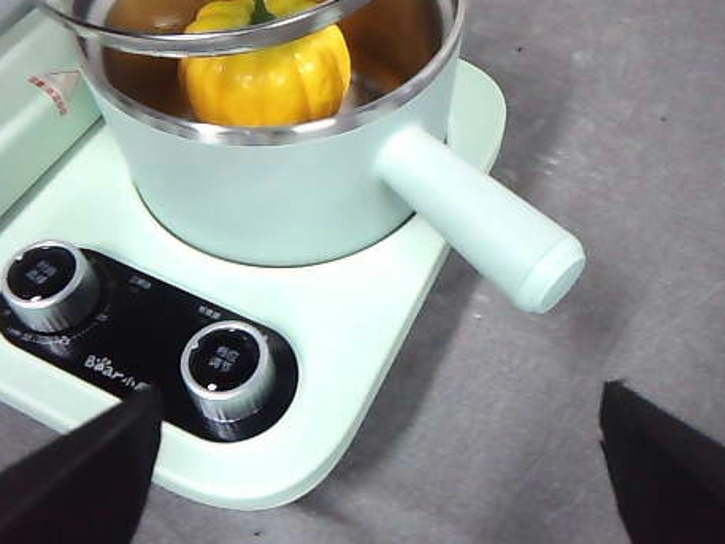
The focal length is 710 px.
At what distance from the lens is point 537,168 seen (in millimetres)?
419

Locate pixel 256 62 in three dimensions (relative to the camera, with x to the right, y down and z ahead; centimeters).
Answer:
(-4.7, -9.3, 31.5)

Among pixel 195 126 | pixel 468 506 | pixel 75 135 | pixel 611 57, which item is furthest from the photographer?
pixel 611 57

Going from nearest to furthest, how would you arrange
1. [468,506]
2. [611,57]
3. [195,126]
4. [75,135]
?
[195,126], [468,506], [75,135], [611,57]

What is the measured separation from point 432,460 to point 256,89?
0.184m

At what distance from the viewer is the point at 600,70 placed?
1.518ft

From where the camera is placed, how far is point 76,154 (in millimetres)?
349

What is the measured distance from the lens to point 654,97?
449 mm

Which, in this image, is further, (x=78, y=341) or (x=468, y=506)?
(x=468, y=506)

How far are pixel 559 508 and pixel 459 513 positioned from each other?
0.142 ft

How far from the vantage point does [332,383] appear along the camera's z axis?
0.286m

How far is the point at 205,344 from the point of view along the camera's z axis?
274 mm

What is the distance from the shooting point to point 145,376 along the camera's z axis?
0.287 m

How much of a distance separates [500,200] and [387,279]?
0.077 metres

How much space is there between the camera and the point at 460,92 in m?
0.381

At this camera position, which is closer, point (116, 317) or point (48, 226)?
point (116, 317)

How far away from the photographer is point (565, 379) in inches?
13.65

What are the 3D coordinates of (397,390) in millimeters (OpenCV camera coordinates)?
(17, 57, 345)

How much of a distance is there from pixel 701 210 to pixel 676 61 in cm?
12.6

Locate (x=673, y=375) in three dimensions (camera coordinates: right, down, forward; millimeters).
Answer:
(150, 50, 347)

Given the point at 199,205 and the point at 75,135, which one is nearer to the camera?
the point at 199,205

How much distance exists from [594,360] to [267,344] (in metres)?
0.169

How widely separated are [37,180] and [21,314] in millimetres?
82
